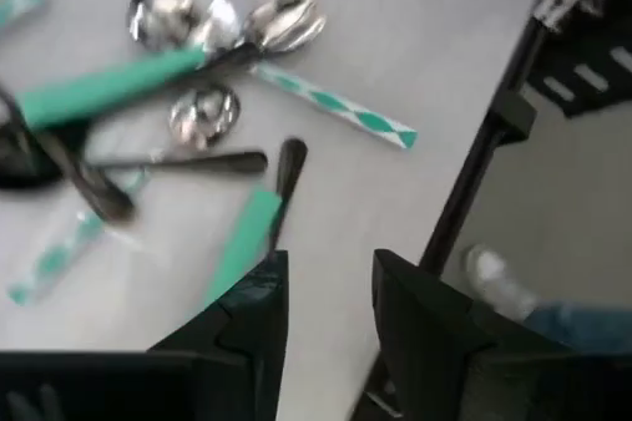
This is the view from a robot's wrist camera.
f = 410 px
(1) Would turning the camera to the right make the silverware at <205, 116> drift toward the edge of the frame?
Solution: yes
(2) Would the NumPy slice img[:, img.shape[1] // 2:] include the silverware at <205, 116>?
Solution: no
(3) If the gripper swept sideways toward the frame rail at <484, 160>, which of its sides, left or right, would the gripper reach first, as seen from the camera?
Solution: left
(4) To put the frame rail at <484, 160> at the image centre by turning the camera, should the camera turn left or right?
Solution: right
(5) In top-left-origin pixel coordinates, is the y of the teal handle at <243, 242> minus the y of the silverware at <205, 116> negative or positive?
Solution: positive
